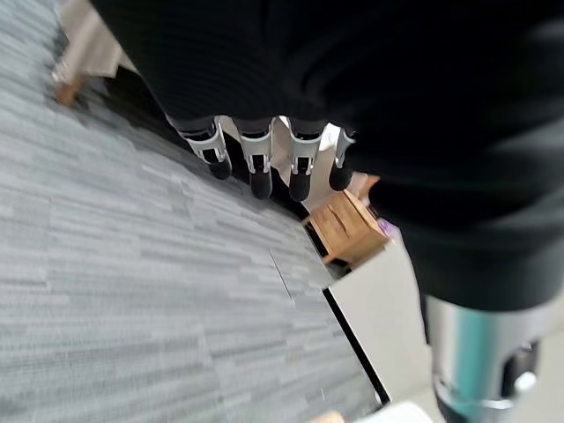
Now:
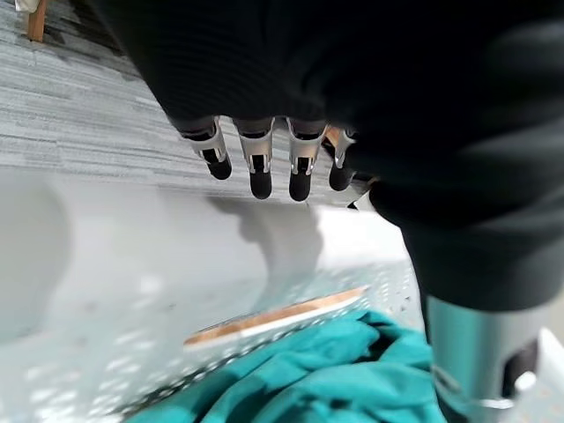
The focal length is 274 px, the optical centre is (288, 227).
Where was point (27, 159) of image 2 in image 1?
[15, 211]
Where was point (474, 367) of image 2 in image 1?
on the gripper
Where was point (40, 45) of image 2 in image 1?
[66, 109]
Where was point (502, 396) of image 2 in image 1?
on the gripper
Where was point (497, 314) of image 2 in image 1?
on the gripper
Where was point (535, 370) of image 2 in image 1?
on the gripper
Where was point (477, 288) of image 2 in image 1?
on the gripper
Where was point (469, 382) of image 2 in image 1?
on the gripper
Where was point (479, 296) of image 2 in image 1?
on the gripper
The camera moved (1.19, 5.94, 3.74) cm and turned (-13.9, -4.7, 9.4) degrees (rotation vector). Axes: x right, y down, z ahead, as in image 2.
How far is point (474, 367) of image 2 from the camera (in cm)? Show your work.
Same point in image 1: it moves with the camera, so can't triangulate
Estimated depth ≈ 7.2 cm
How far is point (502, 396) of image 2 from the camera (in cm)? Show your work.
Same point in image 1: it moves with the camera, so can't triangulate
Estimated depth ≈ 7.4 cm
